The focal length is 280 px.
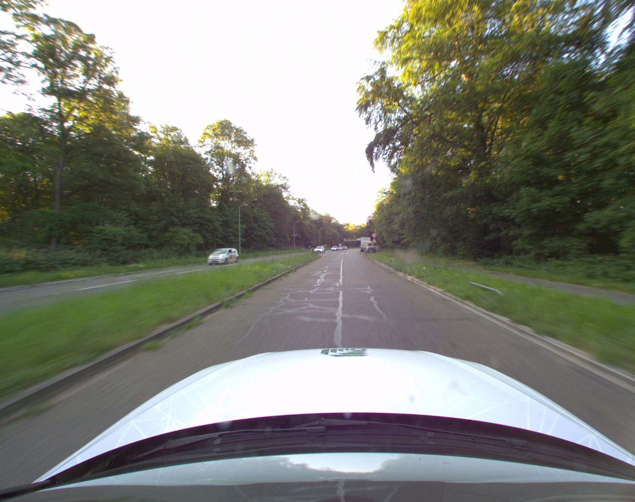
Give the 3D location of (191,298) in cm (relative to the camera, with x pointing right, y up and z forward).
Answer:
(-292, -110, 693)

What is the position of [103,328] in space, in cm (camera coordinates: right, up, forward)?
(-314, -112, 447)

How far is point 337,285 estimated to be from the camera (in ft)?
36.2

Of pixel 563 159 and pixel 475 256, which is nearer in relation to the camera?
pixel 563 159

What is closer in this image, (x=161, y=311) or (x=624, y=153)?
(x=161, y=311)

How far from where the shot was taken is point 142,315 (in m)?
5.44

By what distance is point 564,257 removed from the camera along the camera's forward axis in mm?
11570

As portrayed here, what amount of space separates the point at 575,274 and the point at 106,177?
33.5 metres

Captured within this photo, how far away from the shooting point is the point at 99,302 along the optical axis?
19.2ft

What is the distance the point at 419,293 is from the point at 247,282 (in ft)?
19.4

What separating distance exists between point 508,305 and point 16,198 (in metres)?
47.8

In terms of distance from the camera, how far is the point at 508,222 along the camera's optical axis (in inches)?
578

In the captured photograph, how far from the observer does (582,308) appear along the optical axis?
15.9ft

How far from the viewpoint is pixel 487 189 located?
15.7 meters

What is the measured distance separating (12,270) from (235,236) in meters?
31.5

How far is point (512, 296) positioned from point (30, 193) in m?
52.1

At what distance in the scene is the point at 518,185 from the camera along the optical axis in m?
12.4

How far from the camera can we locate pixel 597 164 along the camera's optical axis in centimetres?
908

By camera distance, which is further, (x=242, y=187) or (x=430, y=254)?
(x=242, y=187)

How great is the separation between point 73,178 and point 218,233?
19.0 metres

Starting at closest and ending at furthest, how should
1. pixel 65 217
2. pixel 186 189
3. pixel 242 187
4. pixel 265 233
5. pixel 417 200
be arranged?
pixel 417 200, pixel 65 217, pixel 186 189, pixel 242 187, pixel 265 233

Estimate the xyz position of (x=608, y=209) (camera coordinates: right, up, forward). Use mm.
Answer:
(10223, 1451, 9018)

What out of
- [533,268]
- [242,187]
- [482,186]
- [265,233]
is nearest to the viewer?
[533,268]
